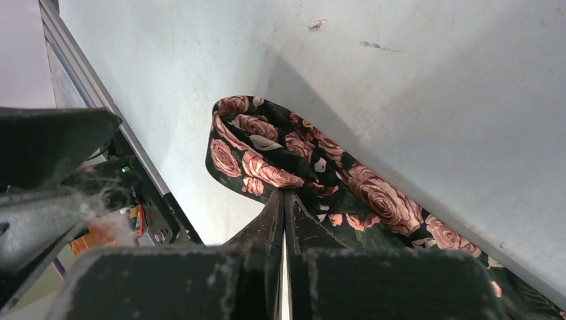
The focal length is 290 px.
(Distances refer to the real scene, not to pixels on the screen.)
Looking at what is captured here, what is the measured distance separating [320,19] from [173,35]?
0.442ft

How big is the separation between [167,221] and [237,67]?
0.226m

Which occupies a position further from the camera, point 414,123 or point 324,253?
point 414,123

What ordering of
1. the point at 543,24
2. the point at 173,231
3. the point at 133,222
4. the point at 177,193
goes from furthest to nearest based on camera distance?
the point at 133,222 > the point at 173,231 > the point at 177,193 > the point at 543,24

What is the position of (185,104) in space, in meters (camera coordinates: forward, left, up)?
(0.236, 0.082, 0.046)

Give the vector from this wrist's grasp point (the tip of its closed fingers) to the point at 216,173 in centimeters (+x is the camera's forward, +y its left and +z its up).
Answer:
(0.7, 3.7, 1.1)

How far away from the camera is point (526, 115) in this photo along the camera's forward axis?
93 mm

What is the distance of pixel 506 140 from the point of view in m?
0.098

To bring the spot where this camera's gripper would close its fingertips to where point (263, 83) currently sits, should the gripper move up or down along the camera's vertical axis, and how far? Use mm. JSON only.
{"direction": "up", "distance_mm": 63}

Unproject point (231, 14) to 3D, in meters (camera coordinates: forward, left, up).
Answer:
(0.169, 0.032, 0.086)

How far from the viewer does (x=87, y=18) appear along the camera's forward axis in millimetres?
323

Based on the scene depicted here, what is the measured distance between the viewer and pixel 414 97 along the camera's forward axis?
0.114 meters

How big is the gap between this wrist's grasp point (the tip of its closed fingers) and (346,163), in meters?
0.035

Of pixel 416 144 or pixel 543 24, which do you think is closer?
pixel 543 24

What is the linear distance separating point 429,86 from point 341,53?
0.135 ft

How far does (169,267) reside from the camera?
3.3 cm

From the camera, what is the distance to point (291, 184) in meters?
0.134

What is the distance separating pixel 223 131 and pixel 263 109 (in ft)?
0.092

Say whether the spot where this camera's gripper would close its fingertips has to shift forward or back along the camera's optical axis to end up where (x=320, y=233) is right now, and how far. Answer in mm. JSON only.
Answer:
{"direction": "back", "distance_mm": 62}

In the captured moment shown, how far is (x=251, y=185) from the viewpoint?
143mm

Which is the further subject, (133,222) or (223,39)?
(133,222)

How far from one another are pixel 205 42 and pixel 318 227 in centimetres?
15.6

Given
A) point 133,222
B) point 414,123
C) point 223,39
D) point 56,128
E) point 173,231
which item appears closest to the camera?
point 414,123

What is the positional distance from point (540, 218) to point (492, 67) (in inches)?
2.16

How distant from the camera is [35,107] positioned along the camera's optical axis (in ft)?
1.843

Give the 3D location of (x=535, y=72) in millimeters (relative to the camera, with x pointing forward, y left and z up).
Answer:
(88, -78, 27)

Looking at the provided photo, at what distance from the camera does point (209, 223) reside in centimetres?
27.6
